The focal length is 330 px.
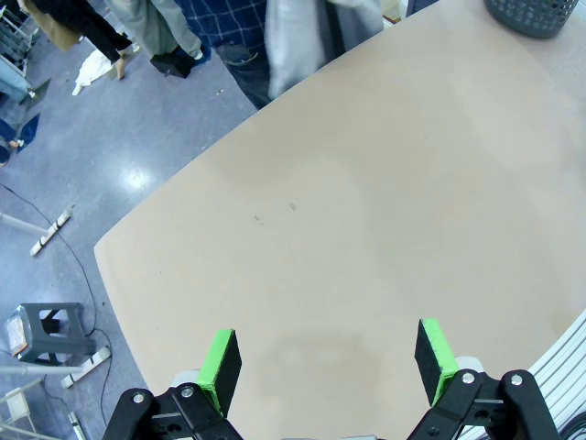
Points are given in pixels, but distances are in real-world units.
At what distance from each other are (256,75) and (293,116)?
0.32 metres

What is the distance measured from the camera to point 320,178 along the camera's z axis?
1.604ft

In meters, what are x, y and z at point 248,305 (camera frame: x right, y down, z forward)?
(-0.062, 0.119, 0.466)

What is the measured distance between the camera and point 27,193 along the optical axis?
1997 mm

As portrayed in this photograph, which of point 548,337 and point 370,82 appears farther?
point 370,82

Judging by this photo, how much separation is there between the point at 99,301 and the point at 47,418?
106.1 cm

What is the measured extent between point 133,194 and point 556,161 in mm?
1807

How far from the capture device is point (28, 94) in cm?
232.4

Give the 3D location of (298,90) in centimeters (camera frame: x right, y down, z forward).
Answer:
(1.4, -23.0, 54.3)

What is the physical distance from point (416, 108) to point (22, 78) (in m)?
3.46

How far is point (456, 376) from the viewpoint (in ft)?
0.28

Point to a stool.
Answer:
(50, 335)

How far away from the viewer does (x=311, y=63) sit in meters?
0.57

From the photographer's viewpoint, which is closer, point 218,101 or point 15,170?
point 218,101

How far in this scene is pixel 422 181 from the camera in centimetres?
44.7

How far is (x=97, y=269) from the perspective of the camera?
5.284 ft

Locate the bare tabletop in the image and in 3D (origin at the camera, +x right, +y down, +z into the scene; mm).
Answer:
(348, 211), at (81, -17, 465)

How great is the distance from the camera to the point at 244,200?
0.51 meters

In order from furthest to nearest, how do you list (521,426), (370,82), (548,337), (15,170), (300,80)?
(15,170) → (300,80) → (370,82) → (548,337) → (521,426)
